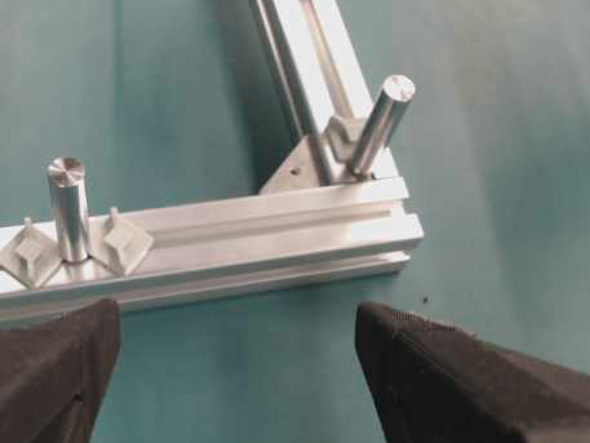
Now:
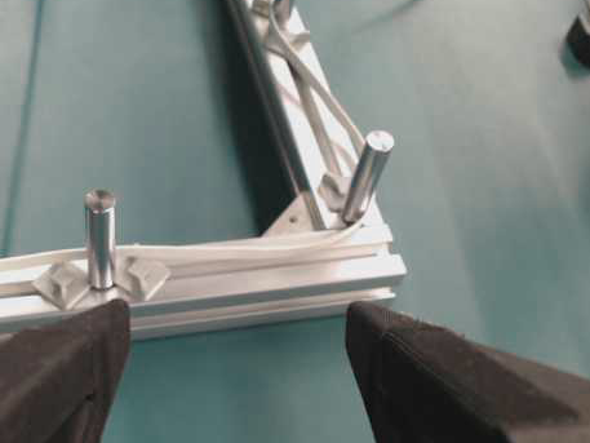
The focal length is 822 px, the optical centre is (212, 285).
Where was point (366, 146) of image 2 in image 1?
[382, 94]
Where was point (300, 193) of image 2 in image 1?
[303, 135]
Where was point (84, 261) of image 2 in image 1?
[53, 229]
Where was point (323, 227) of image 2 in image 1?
[329, 181]
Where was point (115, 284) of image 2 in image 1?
[90, 257]
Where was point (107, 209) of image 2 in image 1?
[76, 182]
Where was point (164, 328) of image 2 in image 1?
[148, 301]
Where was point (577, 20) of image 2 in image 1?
out of view
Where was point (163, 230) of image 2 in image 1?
[146, 179]
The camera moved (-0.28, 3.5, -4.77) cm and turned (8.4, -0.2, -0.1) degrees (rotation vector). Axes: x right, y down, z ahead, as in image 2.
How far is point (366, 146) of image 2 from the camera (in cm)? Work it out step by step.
Match in image 1: (382, 94)
Lens distortion: small
Corrected for the turn = (382, 94) rotated by (-8.4, 0.2, 0.1) degrees = (381, 218)
Parallax in y = 218 - 146 = 72 px
Pixels from centre = 218 - 285 = -67 px
Depth = (focal length · move down - pixels from centre · move ahead) / parallax = (822 · 3.5 - (-67) · (-4.77)) / 72 = (2877 - 319.59) / 72 = 2557.41 / 72 = 35.5 cm
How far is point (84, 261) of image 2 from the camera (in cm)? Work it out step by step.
Match in image 1: (53, 229)
Lens distortion: small
Corrected for the turn = (53, 229) rotated by (-8.4, 0.2, 0.1) degrees = (56, 349)
Parallax in y = 349 - 261 = 88 px
Pixels from centre = 349 - 285 = 64 px
Depth = (focal length · move down - pixels from centre · move ahead) / parallax = (822 · 3.5 - 64 · (-4.77)) / 88 = (2877 - (-305.28)) / 88 = 3182.28 / 88 = 36.2 cm
